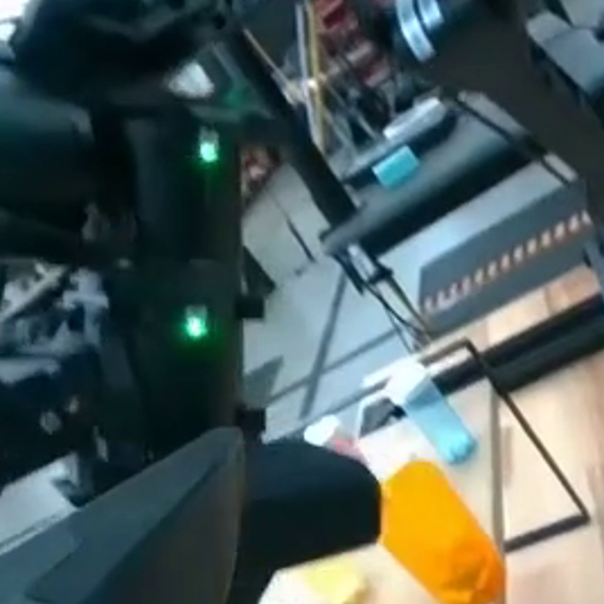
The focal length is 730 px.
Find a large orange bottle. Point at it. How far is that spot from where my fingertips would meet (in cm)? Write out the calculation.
Where the fingertips would meet: at (432, 461), depth ≈ 11.0 cm
Large orange bottle: at (436, 539), depth ≈ 33.5 cm
Ahead = object depth − fingertip depth = 33.5 − 11.0 = 22.5 cm
Right of the fingertips ≈ 2.2 cm
Down from the fingertips ≈ 7.5 cm
Distance = √(ahead² + right² + down²) = √(22.5² + 2.2² + 7.5²) = 23.8 cm
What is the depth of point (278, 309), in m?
4.336
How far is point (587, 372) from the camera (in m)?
0.681
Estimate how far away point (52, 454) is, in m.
0.217
